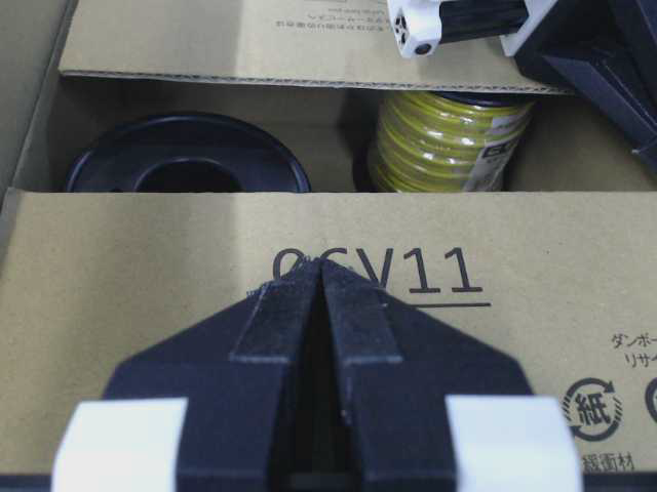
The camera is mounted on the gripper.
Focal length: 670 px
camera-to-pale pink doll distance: Not in view.
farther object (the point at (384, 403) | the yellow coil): The yellow coil.
